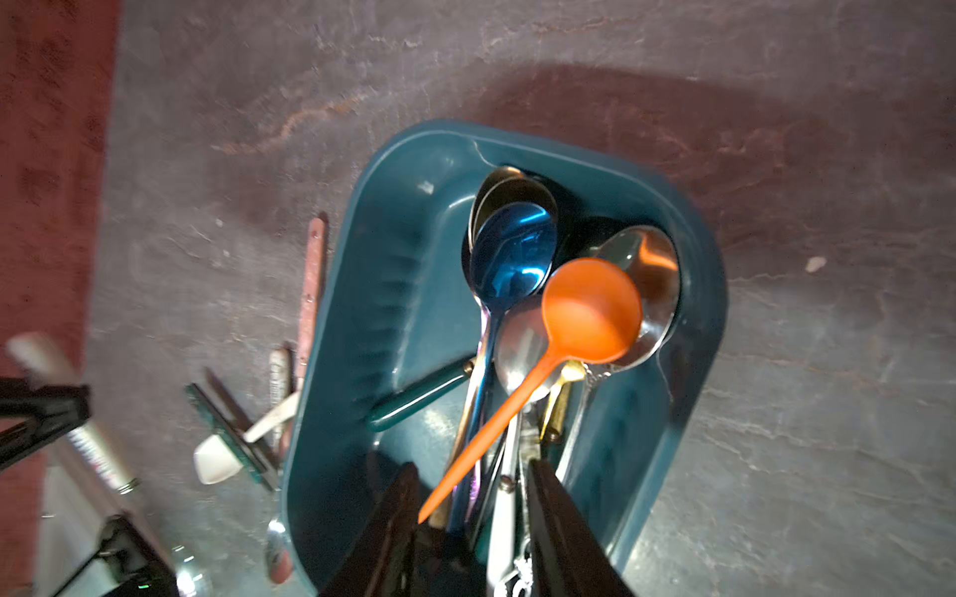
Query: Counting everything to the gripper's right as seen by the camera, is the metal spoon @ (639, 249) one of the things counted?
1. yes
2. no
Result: 1.
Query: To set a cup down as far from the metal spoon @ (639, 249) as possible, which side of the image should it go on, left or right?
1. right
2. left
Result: 2.
